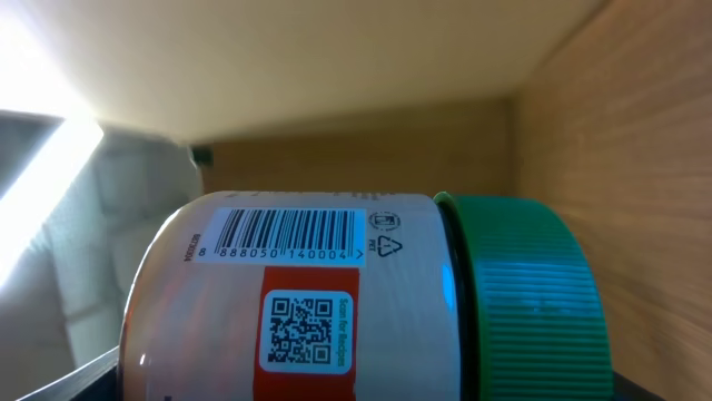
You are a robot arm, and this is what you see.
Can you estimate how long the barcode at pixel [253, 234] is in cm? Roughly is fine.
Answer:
Tip to tip, the barcode at pixel [253, 234] measures about 3 centimetres.
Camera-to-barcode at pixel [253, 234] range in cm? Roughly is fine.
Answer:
The distance from the camera to the barcode at pixel [253, 234] is 7 centimetres.
